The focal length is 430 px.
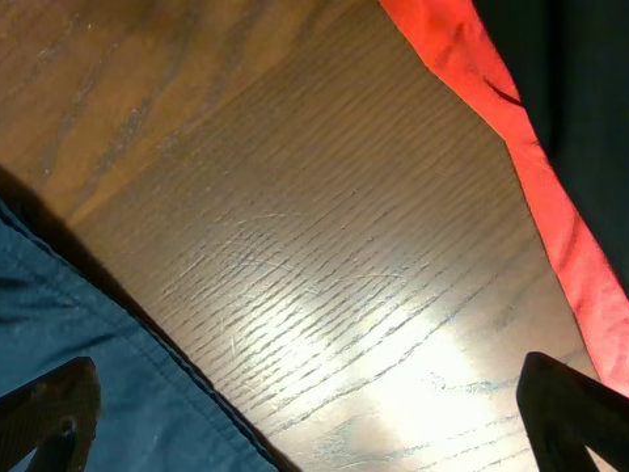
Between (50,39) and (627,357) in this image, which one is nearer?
(50,39)

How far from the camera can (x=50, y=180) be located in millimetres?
202

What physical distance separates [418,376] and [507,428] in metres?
0.068

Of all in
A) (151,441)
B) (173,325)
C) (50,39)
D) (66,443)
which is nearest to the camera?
(66,443)

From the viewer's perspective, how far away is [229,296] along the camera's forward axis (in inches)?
8.85

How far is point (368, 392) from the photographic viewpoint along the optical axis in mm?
247

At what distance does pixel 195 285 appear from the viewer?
22.2 cm

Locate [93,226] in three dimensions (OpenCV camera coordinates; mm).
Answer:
(-111, -5, 210)

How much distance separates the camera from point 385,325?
0.233 meters

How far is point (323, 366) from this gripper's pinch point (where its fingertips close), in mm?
150

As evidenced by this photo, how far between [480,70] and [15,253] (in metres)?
0.244

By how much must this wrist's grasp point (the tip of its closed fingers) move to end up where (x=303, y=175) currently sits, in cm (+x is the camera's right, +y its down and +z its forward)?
(-0.3, -6.4, 11.1)

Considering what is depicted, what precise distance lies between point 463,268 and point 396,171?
0.064 meters

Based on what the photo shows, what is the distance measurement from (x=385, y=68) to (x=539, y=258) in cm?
12.6

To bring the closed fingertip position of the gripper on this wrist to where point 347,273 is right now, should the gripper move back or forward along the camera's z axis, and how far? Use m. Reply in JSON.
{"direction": "forward", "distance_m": 0.127}

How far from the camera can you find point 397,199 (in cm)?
21.1

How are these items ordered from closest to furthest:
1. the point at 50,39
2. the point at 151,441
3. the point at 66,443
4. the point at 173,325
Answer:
the point at 66,443
the point at 50,39
the point at 173,325
the point at 151,441

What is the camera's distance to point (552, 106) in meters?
0.197

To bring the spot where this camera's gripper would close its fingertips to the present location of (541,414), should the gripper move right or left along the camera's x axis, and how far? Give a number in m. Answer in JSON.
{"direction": "right", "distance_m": 0.049}

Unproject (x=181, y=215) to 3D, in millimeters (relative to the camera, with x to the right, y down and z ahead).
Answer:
(-66, -10, 210)

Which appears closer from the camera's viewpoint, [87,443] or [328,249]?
[87,443]

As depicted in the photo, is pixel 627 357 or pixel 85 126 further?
pixel 627 357

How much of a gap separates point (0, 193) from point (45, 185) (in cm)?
2.3

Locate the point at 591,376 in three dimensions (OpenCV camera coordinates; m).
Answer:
(0.161, 0.082, 0.248)

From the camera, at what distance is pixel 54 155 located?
0.199 meters

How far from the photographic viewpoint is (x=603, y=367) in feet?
0.806

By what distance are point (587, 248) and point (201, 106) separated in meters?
0.206
